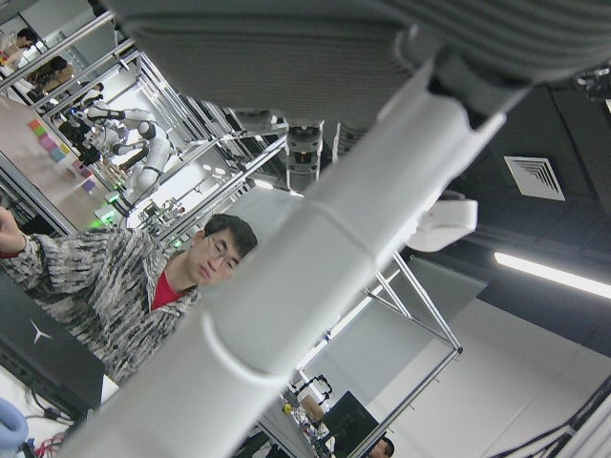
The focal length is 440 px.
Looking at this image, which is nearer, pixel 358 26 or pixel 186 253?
pixel 358 26

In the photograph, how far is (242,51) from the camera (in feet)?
0.28

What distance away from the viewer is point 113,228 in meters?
1.14

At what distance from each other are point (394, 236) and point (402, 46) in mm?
36

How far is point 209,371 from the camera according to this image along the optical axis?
71mm

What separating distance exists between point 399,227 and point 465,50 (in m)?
0.03

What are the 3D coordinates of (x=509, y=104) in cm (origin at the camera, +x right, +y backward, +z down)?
(3.7, -8.0, -2.2)

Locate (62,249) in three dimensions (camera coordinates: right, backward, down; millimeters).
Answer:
(-579, -1044, 53)

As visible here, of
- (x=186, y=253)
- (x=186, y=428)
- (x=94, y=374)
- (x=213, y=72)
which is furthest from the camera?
(x=186, y=253)

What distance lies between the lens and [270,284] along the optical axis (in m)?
0.07

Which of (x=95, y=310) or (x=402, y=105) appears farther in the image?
(x=95, y=310)

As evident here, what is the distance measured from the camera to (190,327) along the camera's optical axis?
76 millimetres

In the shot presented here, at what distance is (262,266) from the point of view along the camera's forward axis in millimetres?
75

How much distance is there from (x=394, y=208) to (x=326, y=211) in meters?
0.01

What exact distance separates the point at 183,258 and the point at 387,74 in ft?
3.54

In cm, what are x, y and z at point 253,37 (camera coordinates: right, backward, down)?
(-1.0, -8.2, -3.5)

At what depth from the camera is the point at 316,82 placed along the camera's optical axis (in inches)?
3.71

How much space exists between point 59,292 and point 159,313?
0.23 meters

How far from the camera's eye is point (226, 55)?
8.8cm

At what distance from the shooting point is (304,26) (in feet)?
0.26

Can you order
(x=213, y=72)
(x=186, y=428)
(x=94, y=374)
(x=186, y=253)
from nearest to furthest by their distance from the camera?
1. (x=186, y=428)
2. (x=213, y=72)
3. (x=94, y=374)
4. (x=186, y=253)

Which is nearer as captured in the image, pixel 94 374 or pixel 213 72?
pixel 213 72
